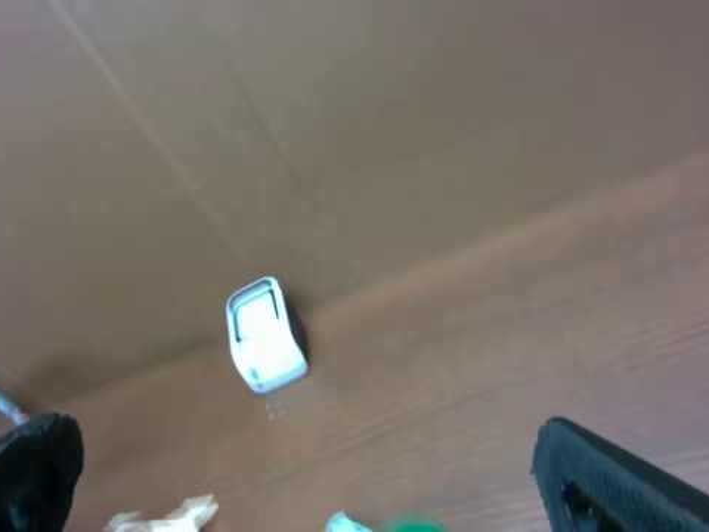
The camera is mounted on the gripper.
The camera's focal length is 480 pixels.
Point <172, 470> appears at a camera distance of sixty-one centimetres.
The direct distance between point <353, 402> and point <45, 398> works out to seventy-five centimetres.
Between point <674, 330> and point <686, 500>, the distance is forty-five centimetres.
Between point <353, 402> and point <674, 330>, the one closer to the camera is point <674, 330>.
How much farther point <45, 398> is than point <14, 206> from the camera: twenty-five centimetres.
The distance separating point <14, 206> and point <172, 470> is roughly forty-six centimetres.
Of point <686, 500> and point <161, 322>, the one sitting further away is point <161, 322>.
